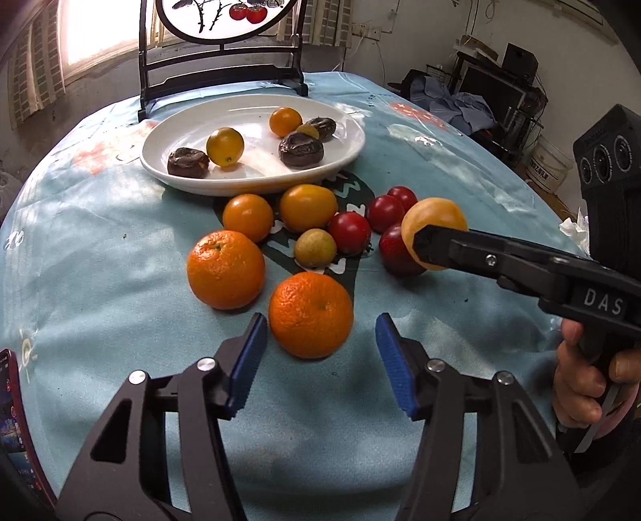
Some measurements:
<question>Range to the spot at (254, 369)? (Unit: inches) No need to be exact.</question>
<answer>4 inches.</answer>
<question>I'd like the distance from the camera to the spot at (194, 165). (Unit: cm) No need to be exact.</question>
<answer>19 centimeters.</answer>
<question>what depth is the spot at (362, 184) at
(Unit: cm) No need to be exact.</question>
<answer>24 centimeters.</answer>
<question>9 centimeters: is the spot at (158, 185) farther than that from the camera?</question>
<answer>Yep.</answer>
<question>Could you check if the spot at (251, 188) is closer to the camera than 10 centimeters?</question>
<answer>Nope.</answer>
